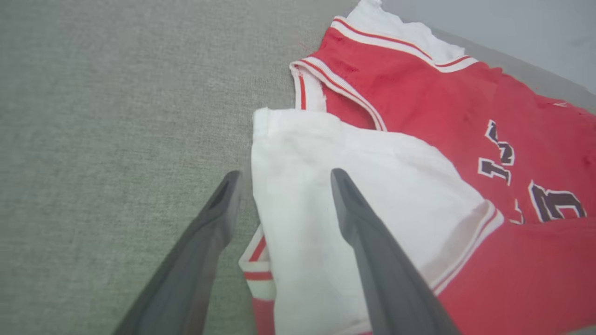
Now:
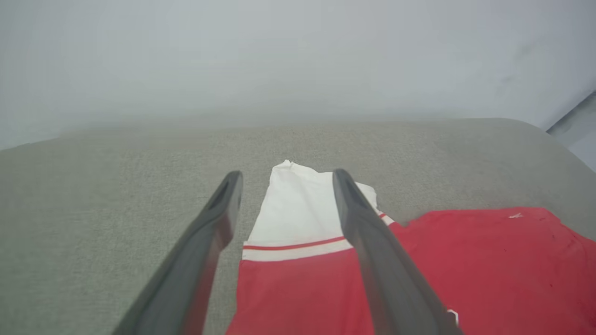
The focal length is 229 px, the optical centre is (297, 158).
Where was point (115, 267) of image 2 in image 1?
[137, 57]
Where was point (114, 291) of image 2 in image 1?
[134, 81]
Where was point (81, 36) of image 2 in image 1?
out of view
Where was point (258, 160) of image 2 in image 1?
[322, 12]
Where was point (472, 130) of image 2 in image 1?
[547, 71]
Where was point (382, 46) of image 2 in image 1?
out of view
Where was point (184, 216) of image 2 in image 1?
[230, 33]
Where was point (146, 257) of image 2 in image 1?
[180, 58]
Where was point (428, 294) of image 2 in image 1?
on the gripper
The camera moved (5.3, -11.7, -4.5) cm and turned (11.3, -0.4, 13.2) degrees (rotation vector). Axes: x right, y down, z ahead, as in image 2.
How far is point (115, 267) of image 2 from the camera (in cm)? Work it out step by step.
Same point in image 1: (137, 57)
Lens distortion: too large to triangulate
Estimated depth: about 21.2 cm
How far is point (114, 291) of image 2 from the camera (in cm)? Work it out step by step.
Same point in image 1: (134, 81)
Lens distortion: too large to triangulate
Estimated depth: about 19.9 cm
